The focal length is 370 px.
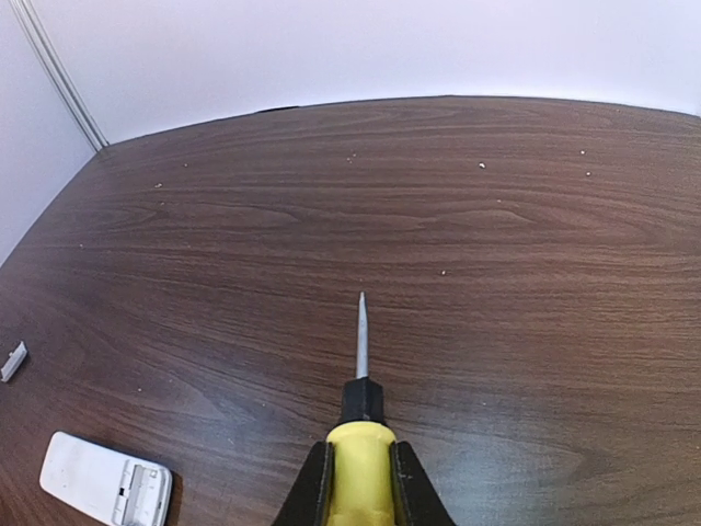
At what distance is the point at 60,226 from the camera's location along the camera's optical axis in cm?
47.7

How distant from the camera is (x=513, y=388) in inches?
7.80

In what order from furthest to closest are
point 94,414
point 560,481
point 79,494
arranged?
point 94,414 → point 79,494 → point 560,481

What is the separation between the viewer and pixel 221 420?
0.726 ft

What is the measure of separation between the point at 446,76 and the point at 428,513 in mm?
503

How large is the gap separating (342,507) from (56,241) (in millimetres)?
604

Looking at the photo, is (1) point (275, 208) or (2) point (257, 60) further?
(2) point (257, 60)

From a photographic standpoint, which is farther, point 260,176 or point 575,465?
point 260,176

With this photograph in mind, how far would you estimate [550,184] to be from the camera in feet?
0.991

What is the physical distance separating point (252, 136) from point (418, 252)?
320 mm

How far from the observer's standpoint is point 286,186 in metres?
0.377

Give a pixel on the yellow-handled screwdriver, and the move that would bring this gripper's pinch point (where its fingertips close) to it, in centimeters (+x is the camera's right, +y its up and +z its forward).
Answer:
(362, 466), offset (0.0, 0.8, -1.6)

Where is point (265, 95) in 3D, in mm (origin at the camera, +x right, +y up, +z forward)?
(-143, 261, 539)

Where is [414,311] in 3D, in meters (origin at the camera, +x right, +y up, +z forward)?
(0.040, -0.034, 0.249)

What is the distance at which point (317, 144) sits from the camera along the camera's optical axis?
0.425 meters

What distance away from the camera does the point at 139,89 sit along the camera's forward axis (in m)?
0.574

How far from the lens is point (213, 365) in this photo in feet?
0.825

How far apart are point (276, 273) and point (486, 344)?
17.2cm
